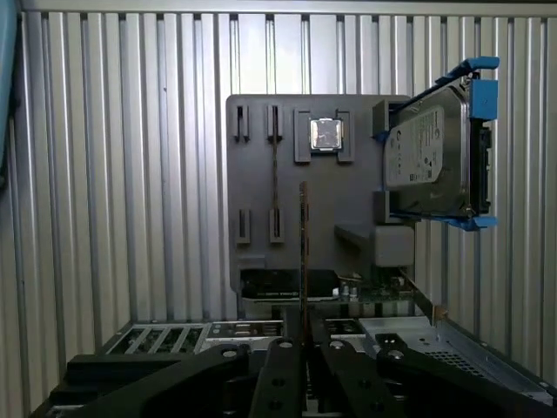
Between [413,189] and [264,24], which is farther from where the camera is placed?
[264,24]

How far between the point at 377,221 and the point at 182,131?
23.3 centimetres

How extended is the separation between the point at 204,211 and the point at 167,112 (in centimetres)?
11.3

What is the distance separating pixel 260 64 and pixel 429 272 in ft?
0.992

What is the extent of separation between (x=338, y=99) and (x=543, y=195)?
271 millimetres

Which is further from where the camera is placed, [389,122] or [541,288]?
[541,288]

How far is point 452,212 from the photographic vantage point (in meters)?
0.253

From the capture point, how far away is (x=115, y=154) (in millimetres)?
369

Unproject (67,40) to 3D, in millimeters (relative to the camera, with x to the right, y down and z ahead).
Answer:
(-225, -184, 362)

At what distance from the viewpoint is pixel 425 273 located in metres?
0.397

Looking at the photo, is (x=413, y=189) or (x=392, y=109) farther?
(x=392, y=109)

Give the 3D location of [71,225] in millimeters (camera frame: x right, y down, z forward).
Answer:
(-225, 13, 369)

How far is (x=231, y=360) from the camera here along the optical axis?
0.327ft

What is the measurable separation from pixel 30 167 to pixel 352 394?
41.1cm

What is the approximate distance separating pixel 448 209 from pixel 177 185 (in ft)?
0.874

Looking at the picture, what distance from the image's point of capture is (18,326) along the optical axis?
0.371 meters

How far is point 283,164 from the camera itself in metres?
0.372

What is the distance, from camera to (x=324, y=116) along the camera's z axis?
0.368 m

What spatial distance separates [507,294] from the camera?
0.405 metres

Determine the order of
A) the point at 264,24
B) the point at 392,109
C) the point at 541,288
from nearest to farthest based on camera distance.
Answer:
the point at 392,109 < the point at 264,24 < the point at 541,288

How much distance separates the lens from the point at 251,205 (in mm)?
372

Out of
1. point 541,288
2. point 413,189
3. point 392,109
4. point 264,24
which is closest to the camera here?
point 413,189

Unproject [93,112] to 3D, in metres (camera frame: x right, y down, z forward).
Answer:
(-0.199, -0.108, 0.366)
